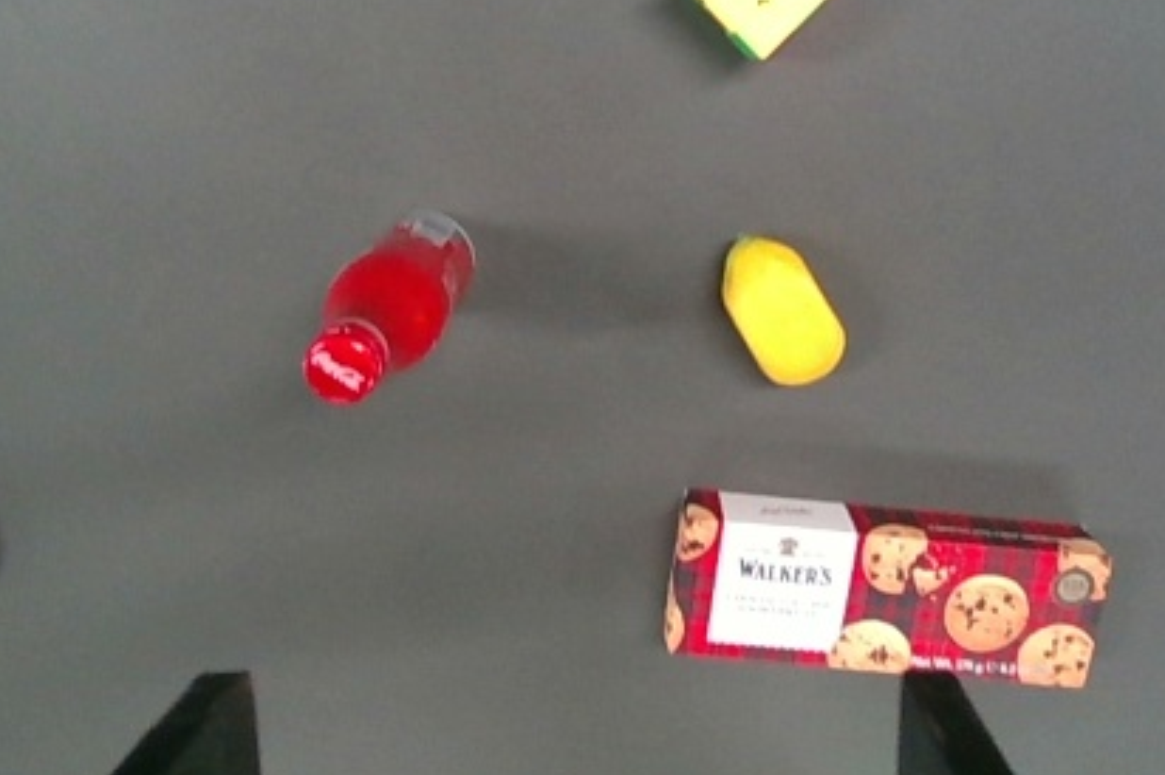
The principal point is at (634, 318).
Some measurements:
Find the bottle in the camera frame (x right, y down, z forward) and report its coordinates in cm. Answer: -10.3, -0.3, 45.0
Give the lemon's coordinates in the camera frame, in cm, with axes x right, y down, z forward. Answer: 7.3, -0.1, 54.8
